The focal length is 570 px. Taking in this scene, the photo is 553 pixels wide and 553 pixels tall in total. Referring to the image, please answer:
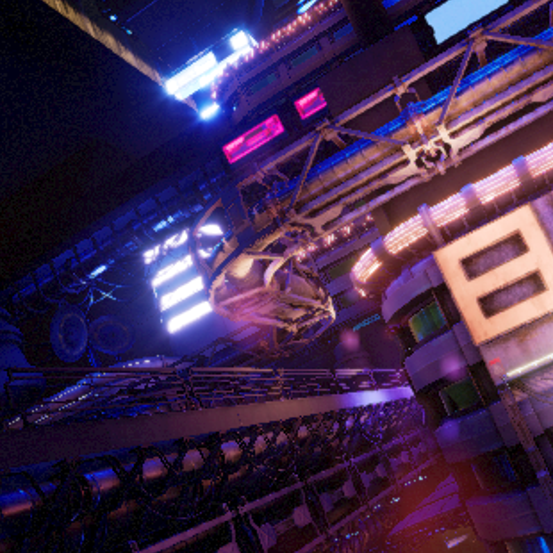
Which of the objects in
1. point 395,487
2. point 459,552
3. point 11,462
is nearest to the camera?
point 11,462

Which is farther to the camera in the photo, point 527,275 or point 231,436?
point 231,436

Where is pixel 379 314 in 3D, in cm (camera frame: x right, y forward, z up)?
(988, 5316, -370)

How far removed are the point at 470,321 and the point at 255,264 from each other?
29.6 feet

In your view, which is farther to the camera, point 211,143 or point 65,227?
point 65,227

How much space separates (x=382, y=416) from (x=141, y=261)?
38.7 metres

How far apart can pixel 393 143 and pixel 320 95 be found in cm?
3742

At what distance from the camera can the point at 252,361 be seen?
3320 centimetres

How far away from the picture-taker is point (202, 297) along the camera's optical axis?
58.6 metres

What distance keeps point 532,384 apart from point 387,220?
856 cm

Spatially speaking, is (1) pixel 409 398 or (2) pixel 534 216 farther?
(1) pixel 409 398

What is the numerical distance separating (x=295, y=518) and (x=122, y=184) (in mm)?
60392

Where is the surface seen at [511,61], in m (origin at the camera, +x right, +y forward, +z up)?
(6.47, 15.48, 5.84)

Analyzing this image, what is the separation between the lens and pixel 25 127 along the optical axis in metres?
78.8

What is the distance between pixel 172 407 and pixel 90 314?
46772mm

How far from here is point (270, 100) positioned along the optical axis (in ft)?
203

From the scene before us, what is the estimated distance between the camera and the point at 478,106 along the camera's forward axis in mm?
15748

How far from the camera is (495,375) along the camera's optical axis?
17.0 metres

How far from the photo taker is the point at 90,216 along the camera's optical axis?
76.2 meters

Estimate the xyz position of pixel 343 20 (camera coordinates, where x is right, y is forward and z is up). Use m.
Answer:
(7.18, 59.29, 24.62)

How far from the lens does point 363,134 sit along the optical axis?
17020 mm

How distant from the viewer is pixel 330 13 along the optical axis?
197 feet

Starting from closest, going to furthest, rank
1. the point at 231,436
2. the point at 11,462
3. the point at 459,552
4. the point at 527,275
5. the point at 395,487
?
1. the point at 11,462
2. the point at 527,275
3. the point at 231,436
4. the point at 395,487
5. the point at 459,552
